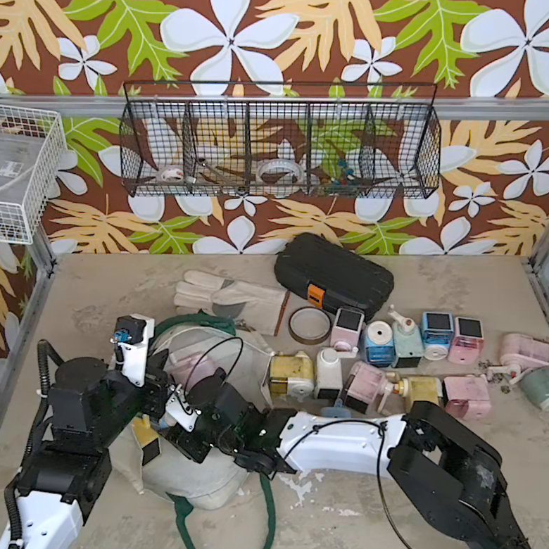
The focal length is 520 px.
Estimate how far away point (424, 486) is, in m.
0.517
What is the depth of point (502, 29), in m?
0.859
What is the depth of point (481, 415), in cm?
95.6
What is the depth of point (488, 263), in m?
1.247
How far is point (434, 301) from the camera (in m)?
1.158
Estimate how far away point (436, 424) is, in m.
0.553
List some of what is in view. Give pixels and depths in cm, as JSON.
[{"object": "green pencil sharpener", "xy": [408, 354], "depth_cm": 100.0}, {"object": "white tape roll in basket", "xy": [274, 170], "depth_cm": 100.4}, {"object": "black hard case", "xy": [330, 274], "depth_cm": 112.9}, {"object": "brown tape roll", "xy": [308, 325], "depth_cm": 111.1}, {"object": "black wire basket", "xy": [267, 139], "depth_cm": 99.5}]
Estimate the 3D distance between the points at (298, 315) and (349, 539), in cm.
46.3
